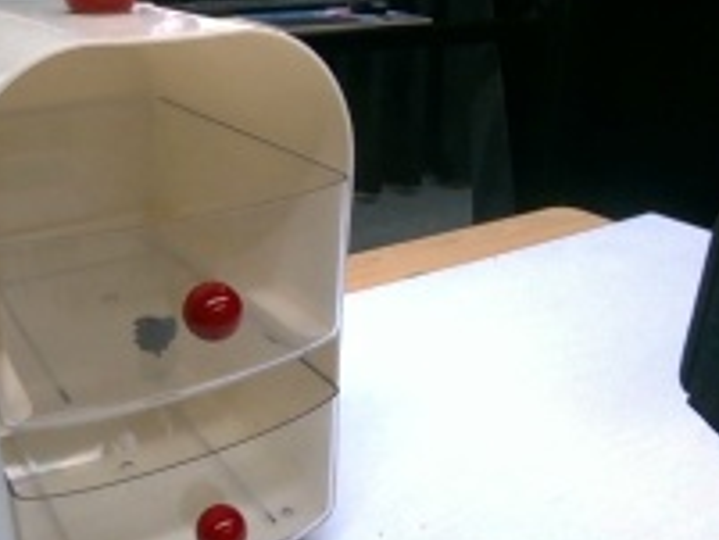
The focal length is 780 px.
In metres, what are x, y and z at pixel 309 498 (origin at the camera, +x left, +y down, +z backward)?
(0.020, 0.089, -0.300)

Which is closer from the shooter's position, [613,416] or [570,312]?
[613,416]

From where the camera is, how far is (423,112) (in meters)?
2.886

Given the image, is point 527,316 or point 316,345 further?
point 527,316

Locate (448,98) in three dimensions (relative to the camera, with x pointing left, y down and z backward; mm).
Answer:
(-319, -629, -2908)

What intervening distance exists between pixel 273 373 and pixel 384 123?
265.9cm

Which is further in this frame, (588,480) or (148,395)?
(588,480)

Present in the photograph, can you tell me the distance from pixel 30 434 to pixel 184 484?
0.201ft

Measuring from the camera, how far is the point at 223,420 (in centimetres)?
26.0

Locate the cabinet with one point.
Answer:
(141, 291)

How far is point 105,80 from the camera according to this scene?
0.353m

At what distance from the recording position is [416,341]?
499 mm

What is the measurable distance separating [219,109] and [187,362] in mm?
122

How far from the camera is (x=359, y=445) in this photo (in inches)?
15.50

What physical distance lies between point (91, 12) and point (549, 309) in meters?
0.386

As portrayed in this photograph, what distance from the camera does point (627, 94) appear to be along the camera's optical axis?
1.517 metres

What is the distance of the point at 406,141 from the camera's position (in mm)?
2920

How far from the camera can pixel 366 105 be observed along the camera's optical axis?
2810mm
